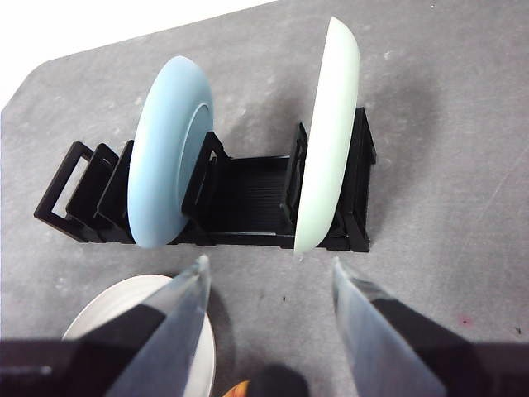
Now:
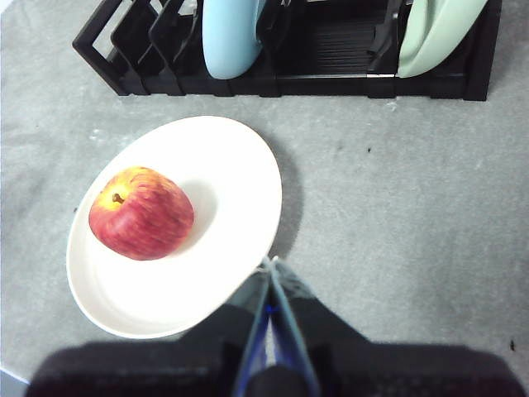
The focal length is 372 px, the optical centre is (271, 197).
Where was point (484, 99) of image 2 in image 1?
[368, 251]
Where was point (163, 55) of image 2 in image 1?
[110, 219]
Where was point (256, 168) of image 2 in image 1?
hidden
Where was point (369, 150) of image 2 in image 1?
[283, 299]
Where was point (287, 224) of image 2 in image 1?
[221, 376]
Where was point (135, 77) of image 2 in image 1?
[91, 231]
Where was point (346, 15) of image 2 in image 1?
[263, 168]
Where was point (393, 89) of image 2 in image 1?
hidden
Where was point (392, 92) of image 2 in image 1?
hidden
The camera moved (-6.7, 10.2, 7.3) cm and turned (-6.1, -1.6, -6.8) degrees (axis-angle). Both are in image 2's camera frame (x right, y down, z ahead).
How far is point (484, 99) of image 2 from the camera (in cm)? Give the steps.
In image 1: (368, 251)
Lens distortion: small
With the camera's turn undone = (368, 251) rotated by (6.1, 1.6, 6.8) degrees = (373, 223)
Disparity in y = 223 − 99 = 124 px
Pixels from centre = 223 − 197 = 26 px
Depth = (focal length × move down − pixels from centre × move ahead) / disparity = (372 × 10.2 − 26 × 7.3) / 124 = (3794.4 − 189.8) / 124 = 3604.6 / 124 = 29.1 cm
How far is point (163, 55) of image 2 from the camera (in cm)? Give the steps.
In image 1: (110, 219)
Lens distortion: small
With the camera's turn undone = (110, 219) rotated by (6.1, 1.6, 6.8) degrees = (123, 161)
Disparity in y = 161 − 55 = 106 px
Pixels from centre = 161 − 197 = -36 px
Depth = (focal length × move down − pixels from centre × move ahead) / disparity = (372 × 10.2 − (-36) × 7.3) / 106 = (3794.4 − (-262.8)) / 106 = 4057.2 / 106 = 38.3 cm
